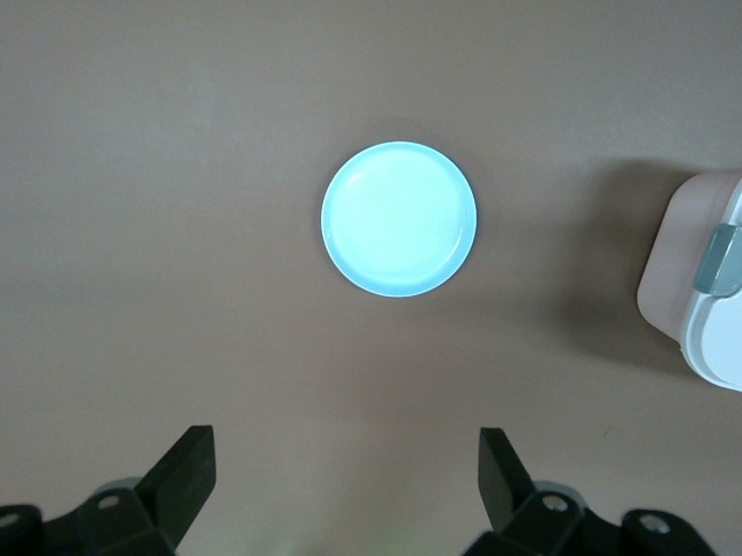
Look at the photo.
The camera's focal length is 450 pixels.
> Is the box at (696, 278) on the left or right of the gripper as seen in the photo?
right
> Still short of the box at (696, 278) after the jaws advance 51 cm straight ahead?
no
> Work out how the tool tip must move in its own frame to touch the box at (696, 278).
right 31.6 cm, up 4.3 cm, forward 26.5 cm
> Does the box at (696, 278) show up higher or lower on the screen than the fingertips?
higher
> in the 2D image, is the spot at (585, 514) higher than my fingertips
no
